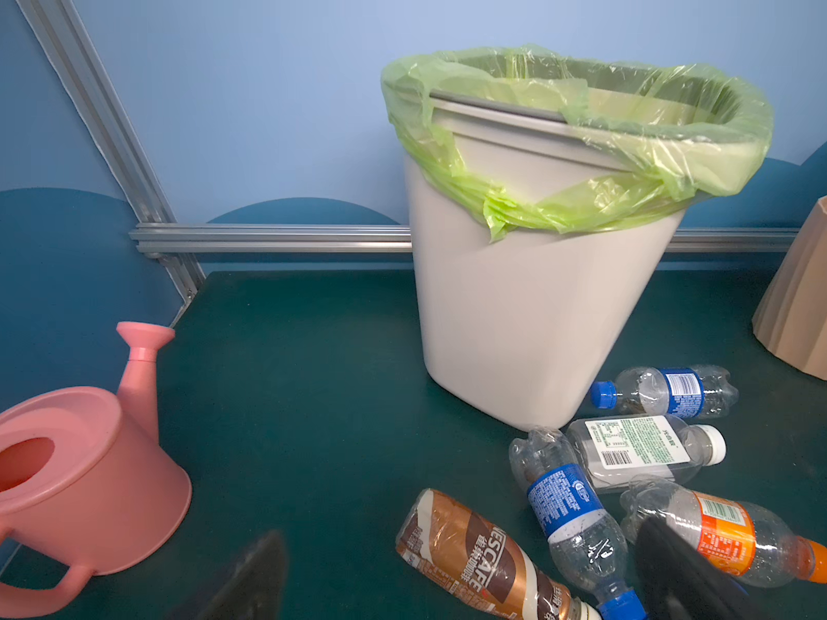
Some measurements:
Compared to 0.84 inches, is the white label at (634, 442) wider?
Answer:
Yes.
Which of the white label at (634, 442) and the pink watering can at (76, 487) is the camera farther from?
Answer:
That would be the white label.
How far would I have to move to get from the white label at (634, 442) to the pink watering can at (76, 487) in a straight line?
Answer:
Just about 45.6 centimetres.
